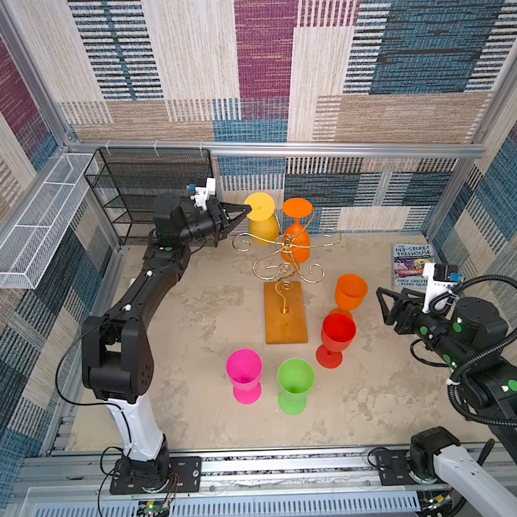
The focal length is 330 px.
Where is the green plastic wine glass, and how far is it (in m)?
(296, 377), 0.811 m
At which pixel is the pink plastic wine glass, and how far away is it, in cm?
(244, 366), 81.1 cm
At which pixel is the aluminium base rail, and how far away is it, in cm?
(331, 484), 74.2 cm
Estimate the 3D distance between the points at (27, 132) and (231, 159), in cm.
53.3
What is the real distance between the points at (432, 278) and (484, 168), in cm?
61.7
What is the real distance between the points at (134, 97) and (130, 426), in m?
0.794
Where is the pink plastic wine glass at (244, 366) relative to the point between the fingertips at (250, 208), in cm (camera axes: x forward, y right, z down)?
2.9, -1.5, 38.7
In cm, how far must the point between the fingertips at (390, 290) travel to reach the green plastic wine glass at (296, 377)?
31.5
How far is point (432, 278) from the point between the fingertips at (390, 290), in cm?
11.5
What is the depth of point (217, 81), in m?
0.838
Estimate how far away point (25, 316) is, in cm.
79.1
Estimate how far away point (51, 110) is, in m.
0.859
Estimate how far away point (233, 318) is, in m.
1.019
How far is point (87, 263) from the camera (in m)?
1.077
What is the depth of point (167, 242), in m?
0.703
